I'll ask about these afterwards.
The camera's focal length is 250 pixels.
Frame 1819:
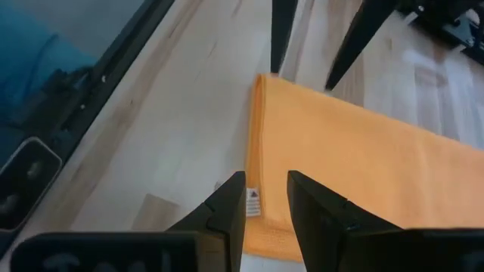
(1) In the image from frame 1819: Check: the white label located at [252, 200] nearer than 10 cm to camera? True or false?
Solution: False
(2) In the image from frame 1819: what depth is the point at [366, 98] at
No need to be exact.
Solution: About 29 cm
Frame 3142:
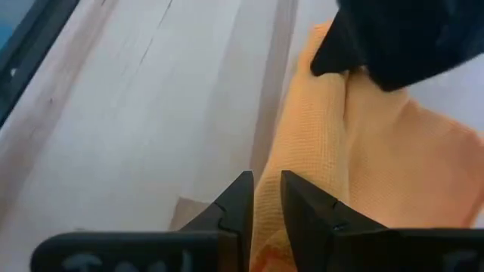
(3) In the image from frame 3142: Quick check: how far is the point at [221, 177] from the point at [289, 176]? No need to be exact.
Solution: About 5 cm
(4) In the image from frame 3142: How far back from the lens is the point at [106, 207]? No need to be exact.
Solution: About 12 cm
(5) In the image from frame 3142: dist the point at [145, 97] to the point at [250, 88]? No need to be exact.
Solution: About 6 cm
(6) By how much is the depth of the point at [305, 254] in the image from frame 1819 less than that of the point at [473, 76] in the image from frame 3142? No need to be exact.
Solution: 11 cm
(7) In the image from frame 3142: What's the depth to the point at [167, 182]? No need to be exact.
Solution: About 13 cm
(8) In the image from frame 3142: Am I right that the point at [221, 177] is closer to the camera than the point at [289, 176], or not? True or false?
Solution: False
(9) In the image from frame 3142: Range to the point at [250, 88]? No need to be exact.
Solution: About 16 cm
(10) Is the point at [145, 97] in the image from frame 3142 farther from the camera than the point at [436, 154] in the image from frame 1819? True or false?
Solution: False
